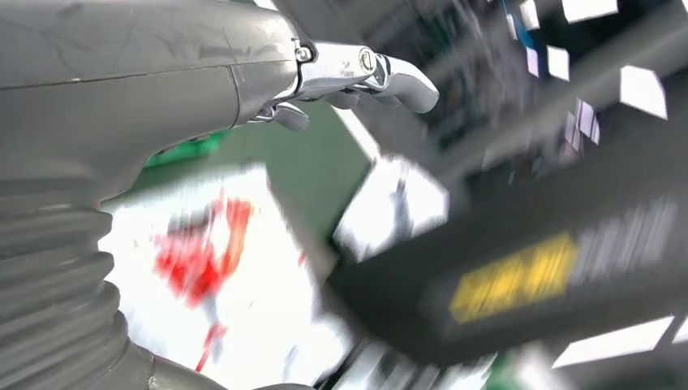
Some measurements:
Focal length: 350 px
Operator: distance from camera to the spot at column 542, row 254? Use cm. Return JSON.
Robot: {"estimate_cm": 25.5}
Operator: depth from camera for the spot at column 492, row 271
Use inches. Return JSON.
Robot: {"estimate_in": 10.8}
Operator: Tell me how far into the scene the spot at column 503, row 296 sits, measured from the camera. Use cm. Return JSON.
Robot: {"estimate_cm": 27.9}
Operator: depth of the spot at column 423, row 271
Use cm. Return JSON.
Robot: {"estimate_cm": 29.4}
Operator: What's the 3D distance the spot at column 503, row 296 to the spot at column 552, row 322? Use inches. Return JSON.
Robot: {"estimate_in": 1.7}
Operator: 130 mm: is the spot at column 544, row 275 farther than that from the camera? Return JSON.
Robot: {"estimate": true}
